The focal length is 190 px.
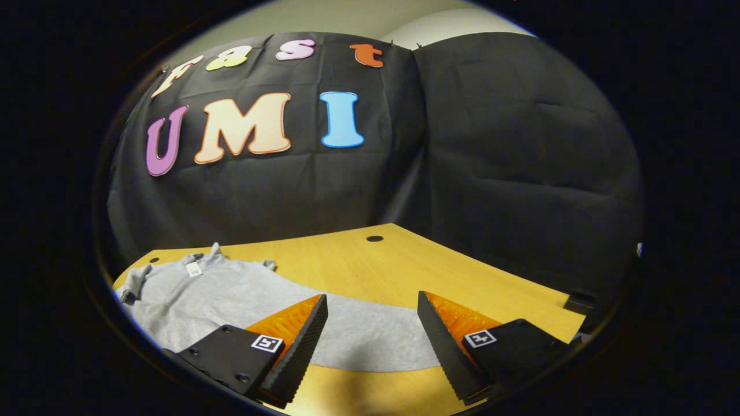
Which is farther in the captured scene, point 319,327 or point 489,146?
point 489,146

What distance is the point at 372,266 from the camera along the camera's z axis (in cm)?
40.9

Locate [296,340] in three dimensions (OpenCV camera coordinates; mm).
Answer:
(-38, 75, 68)

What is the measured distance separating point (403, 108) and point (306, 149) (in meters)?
0.537

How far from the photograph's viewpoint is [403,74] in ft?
2.405

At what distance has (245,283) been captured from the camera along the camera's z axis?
285 mm

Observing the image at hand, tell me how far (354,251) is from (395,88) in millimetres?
873

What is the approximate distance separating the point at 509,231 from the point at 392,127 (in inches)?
28.02

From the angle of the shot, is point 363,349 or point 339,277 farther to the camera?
point 339,277

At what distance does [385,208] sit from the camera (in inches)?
32.15

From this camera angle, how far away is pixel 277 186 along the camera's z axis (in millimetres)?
582

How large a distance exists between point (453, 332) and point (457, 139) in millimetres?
870

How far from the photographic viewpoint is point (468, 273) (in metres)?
0.328

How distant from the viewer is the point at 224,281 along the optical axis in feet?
0.906

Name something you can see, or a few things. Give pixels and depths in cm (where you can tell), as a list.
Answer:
- small dark block [580, 301]
- wooden table [404, 266]: 39.9 cm
- sweatshirt [196, 300]

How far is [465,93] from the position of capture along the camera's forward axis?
602mm

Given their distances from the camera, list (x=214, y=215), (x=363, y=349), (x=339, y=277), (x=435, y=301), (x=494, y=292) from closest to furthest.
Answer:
(x=435, y=301), (x=363, y=349), (x=494, y=292), (x=339, y=277), (x=214, y=215)

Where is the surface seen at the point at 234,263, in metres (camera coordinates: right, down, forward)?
(-0.357, 0.150, 0.374)
